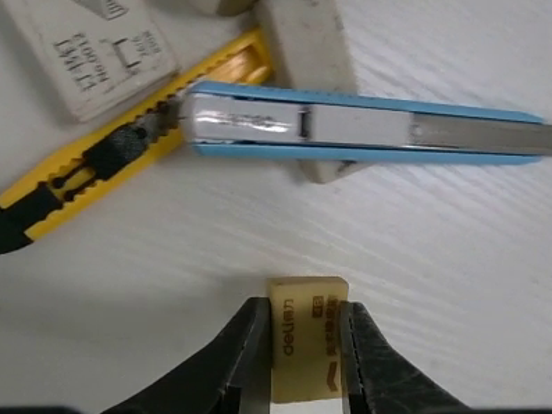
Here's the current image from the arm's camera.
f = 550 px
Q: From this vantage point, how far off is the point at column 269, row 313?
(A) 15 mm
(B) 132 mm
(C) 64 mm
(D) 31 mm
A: (B)
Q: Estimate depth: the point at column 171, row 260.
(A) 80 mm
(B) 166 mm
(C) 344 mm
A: (B)
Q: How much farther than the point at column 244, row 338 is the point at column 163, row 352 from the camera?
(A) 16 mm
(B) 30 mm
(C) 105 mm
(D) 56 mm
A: (D)
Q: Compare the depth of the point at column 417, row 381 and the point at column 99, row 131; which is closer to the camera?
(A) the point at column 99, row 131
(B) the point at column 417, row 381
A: (B)
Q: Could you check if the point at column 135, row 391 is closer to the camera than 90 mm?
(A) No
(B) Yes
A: (A)
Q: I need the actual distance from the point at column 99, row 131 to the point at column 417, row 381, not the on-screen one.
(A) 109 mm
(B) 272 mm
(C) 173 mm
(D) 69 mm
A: (A)
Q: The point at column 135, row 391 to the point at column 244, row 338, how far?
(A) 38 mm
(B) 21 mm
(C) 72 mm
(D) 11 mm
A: (C)
